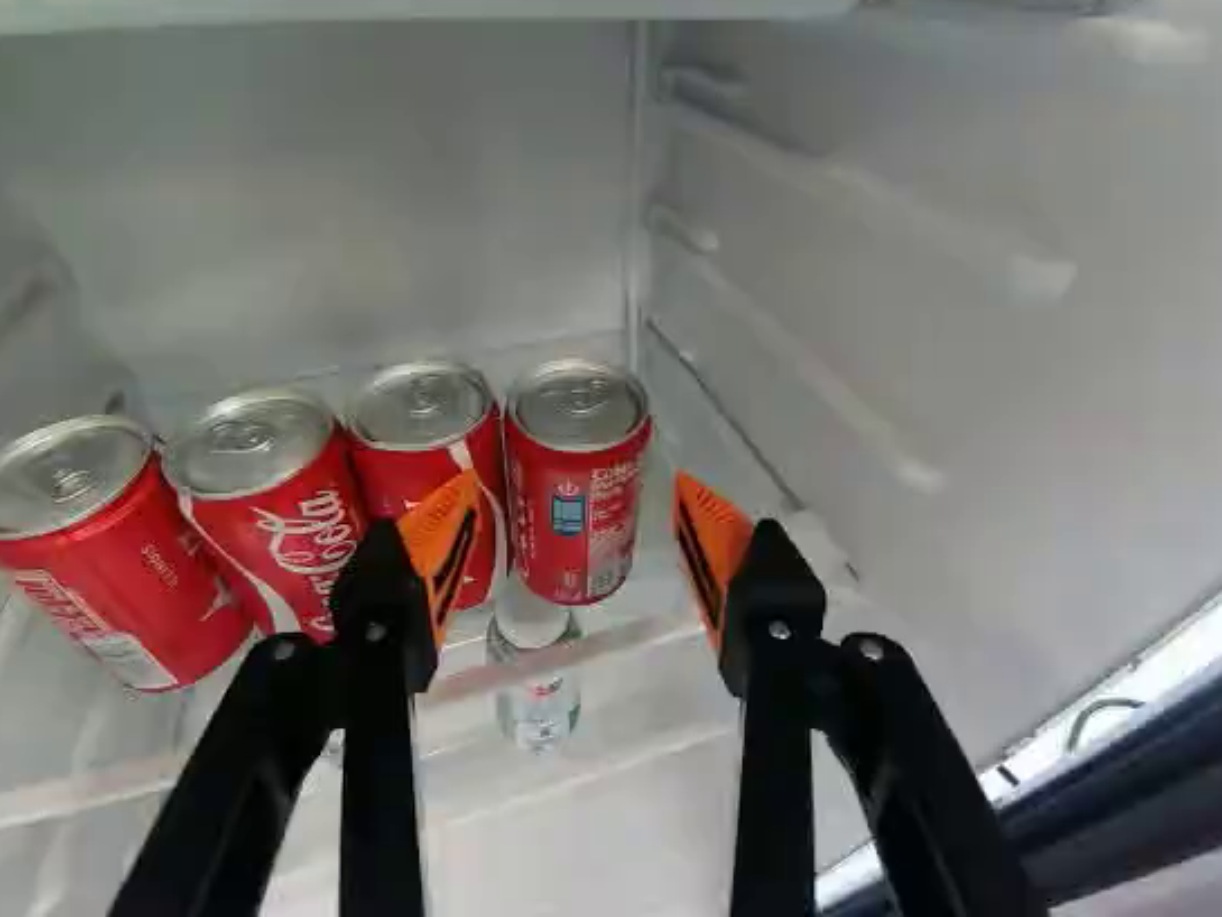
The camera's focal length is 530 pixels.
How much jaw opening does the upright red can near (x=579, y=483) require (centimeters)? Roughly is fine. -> Approx. 5 centimeters.
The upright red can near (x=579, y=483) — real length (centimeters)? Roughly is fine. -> Approx. 11 centimeters.
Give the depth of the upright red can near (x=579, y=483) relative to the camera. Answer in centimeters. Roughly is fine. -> Approx. 19 centimeters.
